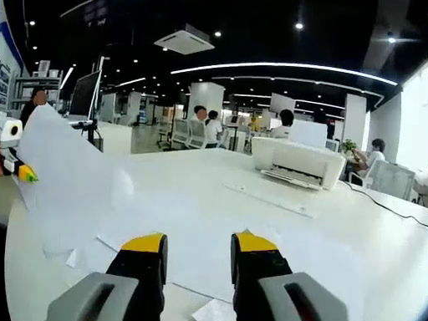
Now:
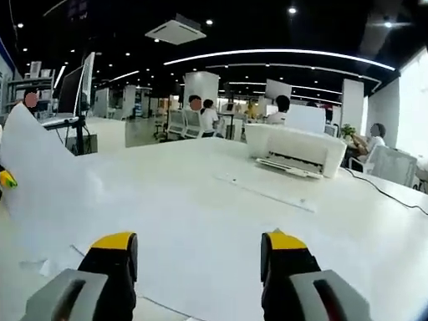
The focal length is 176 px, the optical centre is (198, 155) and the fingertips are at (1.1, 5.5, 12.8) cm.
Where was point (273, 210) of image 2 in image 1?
[277, 216]
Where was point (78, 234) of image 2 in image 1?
[103, 229]
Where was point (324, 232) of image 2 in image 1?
[323, 239]
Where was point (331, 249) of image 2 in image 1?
[328, 254]
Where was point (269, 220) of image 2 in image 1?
[273, 225]
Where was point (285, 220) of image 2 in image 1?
[287, 226]
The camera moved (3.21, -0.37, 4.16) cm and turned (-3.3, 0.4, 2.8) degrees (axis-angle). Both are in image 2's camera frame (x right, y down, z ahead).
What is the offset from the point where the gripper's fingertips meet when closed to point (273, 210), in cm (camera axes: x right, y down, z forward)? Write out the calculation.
Match in image 1: (277, 216)
Lens distortion: too large to triangulate
Estimated depth: about 33.3 cm
Right of the camera: about 15.7 cm
Down from the camera: about 11.4 cm
Offset = (right, down, depth) - fingertips = (15.7, 11.4, 33.3) - (1.1, 5.5, 12.8) = (14.6, 5.9, 20.5) cm
Would closing now pinch that exact spot? no
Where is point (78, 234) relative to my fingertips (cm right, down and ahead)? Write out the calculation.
Match in image 1: (103, 229)
Lens distortion: too large to triangulate
Estimated depth: about 20.8 cm
Right of the camera: about -18.7 cm
Down from the camera: about 12.3 cm
Offset = (right, down, depth) - fingertips = (-18.7, 12.3, 20.8) - (1.1, 5.5, 12.8) = (-19.8, 6.8, 8.0) cm
Would closing now pinch that exact spot? no
